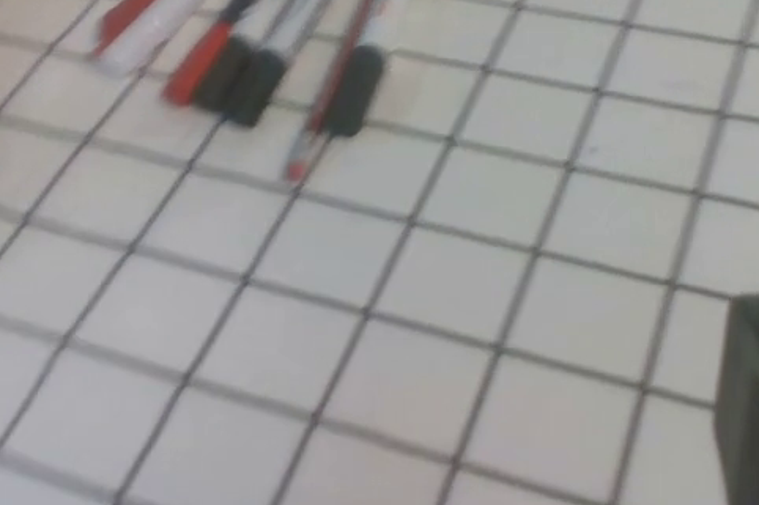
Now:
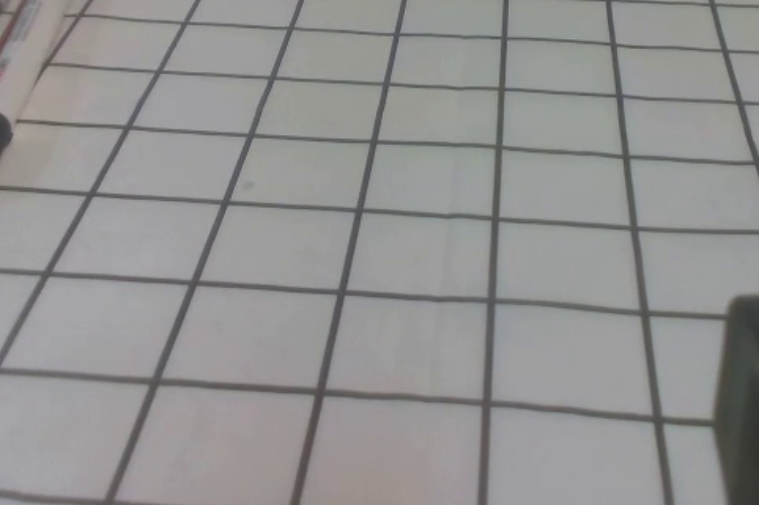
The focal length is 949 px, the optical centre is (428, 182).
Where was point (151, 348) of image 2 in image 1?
[496, 313]
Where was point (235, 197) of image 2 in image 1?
[580, 162]
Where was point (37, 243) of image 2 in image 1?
[403, 187]
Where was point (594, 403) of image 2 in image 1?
out of view
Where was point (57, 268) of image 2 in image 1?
[420, 217]
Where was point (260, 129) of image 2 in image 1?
[610, 86]
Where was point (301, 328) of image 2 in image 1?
[631, 317]
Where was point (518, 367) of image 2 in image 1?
out of view
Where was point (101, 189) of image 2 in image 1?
[461, 137]
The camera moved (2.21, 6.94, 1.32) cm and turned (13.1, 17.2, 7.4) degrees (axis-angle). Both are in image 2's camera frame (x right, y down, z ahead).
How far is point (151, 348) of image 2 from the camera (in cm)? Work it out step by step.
Same point in image 1: (496, 313)
Lens distortion: small
Corrected for the turn = (496, 313) rotated by (-13.1, -17.2, -7.4) degrees = (235, 561)
Shift in y = 561 − 348 = 213 px
Pixels from centre = 561 − 182 = 379 px
Depth = (focal length × move down − pixels from centre × move ahead) / shift = (949 × 6.94 − 379 × 1.32) / 213 = (6586.06 − 500.28) / 213 = 6085.78 / 213 = 28.6 cm
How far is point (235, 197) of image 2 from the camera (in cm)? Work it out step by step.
Same point in image 1: (580, 162)
Lens distortion: small
Corrected for the turn = (580, 162) rotated by (-13.1, -17.2, -7.4) degrees = (303, 381)
Shift in y = 381 − 197 = 184 px
Pixels from centre = 381 − 182 = 199 px
Depth = (focal length × move down − pixels from centre × move ahead) / shift = (949 × 6.94 − 199 × 1.32) / 184 = (6586.06 − 262.68) / 184 = 6323.38 / 184 = 34.4 cm
